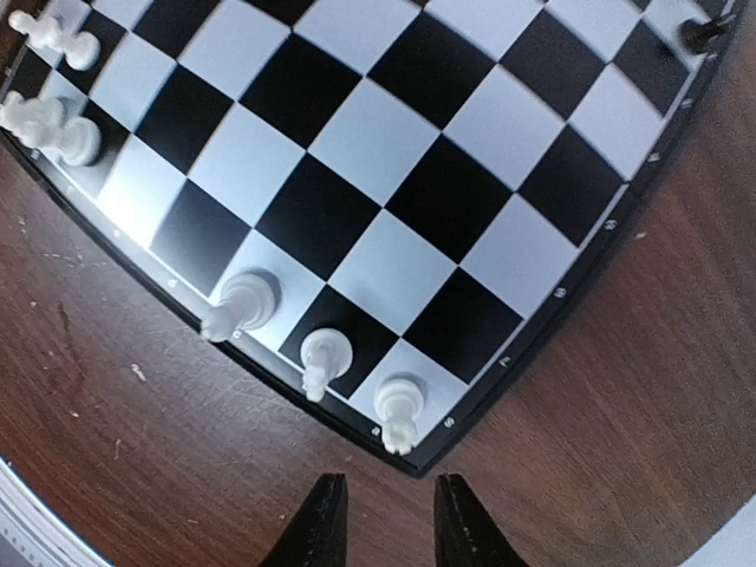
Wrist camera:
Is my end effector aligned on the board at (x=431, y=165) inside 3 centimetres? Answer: No
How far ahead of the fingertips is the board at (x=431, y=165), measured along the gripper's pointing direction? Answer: 6.8 centimetres
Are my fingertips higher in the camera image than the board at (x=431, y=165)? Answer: No
